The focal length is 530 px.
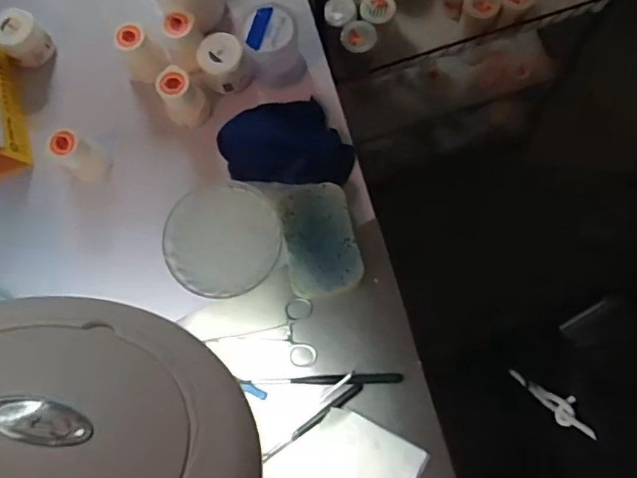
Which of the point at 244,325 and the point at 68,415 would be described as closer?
the point at 68,415

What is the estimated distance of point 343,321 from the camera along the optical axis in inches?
22.36

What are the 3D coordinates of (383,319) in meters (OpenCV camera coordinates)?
(0.068, 0.085, 0.565)

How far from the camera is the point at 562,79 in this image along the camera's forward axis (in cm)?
136.6

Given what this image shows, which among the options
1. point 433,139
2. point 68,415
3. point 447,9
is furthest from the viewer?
point 433,139

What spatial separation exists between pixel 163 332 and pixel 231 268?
24.7cm

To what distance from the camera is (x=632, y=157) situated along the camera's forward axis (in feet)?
4.520

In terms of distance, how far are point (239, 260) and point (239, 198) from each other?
0.068m

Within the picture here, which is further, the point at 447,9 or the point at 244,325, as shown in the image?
the point at 447,9

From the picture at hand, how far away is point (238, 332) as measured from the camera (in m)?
0.564

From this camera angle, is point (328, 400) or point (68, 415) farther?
point (328, 400)

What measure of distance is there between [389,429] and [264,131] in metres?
0.346

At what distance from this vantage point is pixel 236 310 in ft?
1.872

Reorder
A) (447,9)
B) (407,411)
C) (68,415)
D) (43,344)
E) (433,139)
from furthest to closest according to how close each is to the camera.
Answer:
1. (433,139)
2. (447,9)
3. (407,411)
4. (43,344)
5. (68,415)

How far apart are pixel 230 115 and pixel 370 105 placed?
553mm

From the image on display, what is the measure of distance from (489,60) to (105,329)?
99.9cm

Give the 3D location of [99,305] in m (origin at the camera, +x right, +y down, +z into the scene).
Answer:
(-0.135, 0.041, 0.331)

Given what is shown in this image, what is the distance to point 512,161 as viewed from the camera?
4.809 ft

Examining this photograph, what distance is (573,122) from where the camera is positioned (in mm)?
1412

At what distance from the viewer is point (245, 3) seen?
684 mm

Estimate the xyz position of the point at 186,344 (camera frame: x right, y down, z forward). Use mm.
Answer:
(-78, 63, 317)

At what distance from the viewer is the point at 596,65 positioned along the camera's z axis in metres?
1.342

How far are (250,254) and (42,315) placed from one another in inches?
10.95
